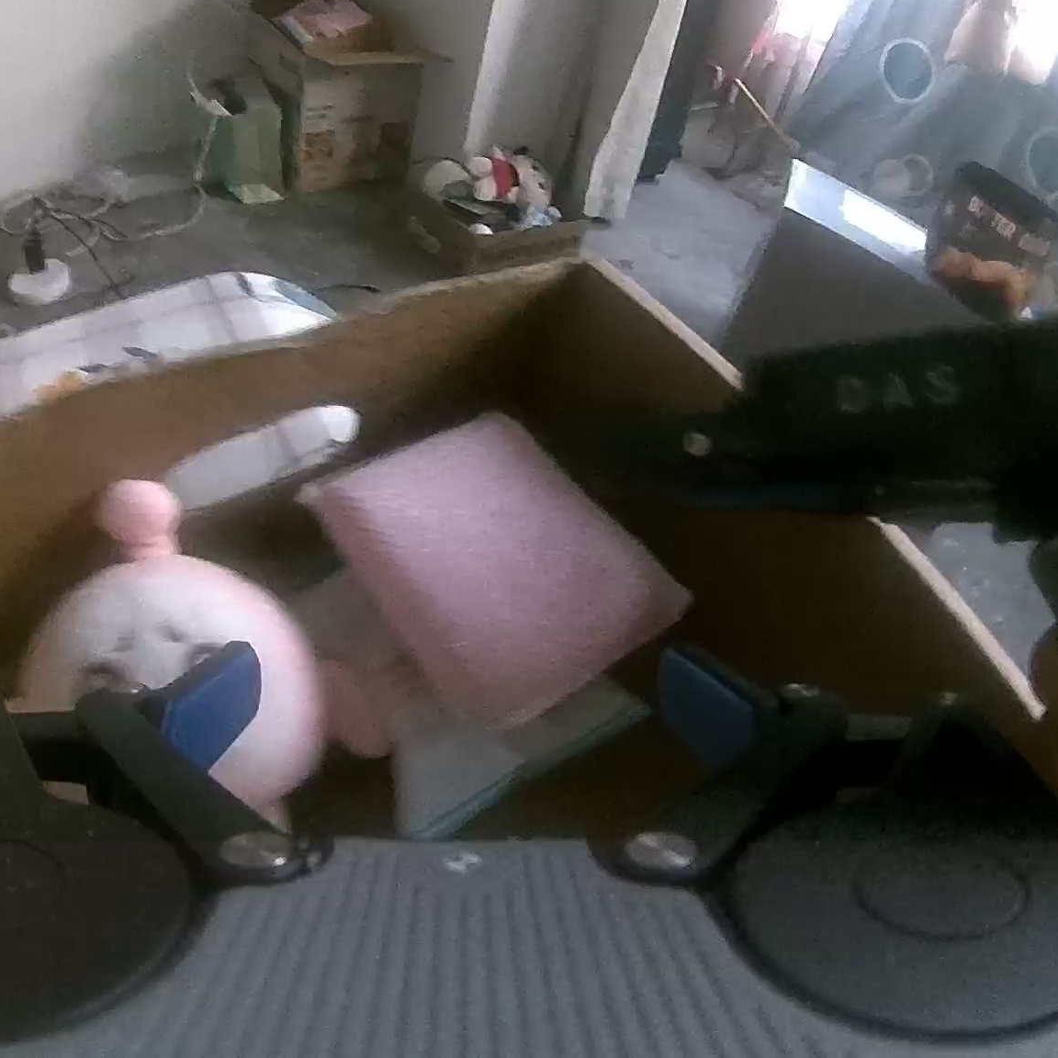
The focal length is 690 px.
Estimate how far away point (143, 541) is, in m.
0.197
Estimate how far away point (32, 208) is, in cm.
126.7
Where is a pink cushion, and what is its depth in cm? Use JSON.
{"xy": [557, 616], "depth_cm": 21.6}
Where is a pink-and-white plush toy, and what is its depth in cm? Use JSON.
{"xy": [134, 624], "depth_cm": 17.0}
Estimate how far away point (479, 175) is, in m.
1.271
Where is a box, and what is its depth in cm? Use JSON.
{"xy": [349, 94], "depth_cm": 129.3}
